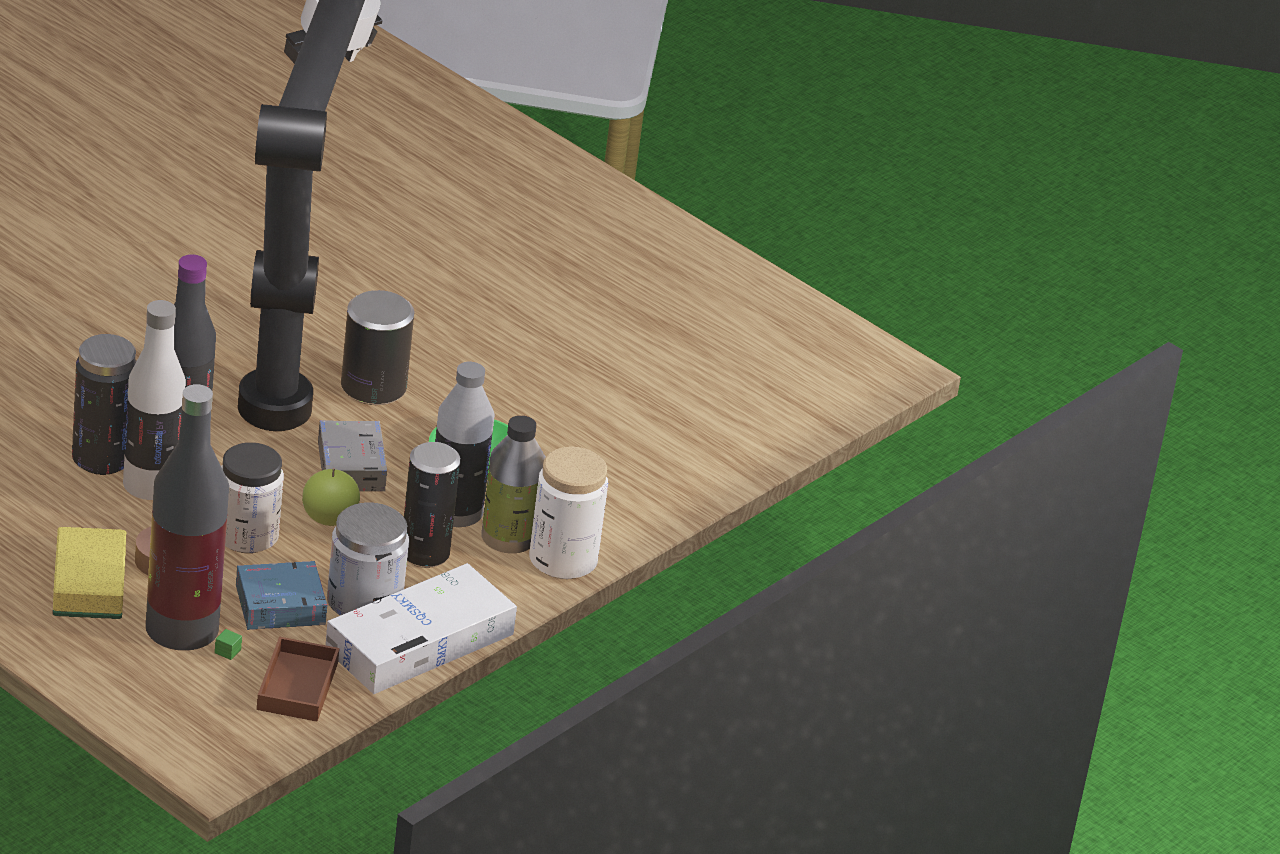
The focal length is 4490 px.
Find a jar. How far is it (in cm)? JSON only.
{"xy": [569, 513], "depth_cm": 472.0}
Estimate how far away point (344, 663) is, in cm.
461.8
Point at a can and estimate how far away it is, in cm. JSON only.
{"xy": [377, 347], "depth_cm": 493.9}
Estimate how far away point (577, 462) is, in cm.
473.2
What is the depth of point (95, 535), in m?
4.697
